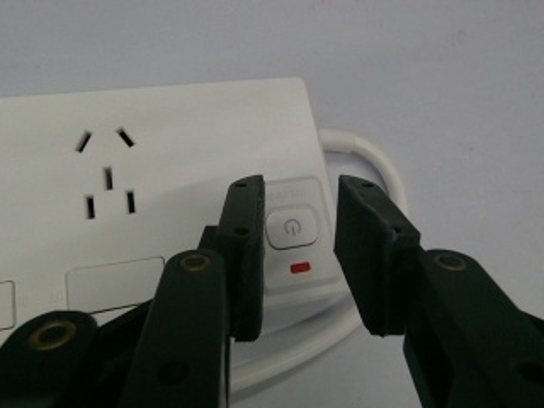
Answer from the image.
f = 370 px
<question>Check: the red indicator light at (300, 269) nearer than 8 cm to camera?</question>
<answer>no</answer>
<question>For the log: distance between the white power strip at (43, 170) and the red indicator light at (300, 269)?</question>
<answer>Approximately 9.1 cm.</answer>
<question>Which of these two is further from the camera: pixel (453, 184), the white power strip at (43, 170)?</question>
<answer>I'd go with pixel (453, 184).</answer>
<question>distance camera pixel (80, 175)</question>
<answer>Around 12.3 cm.</answer>
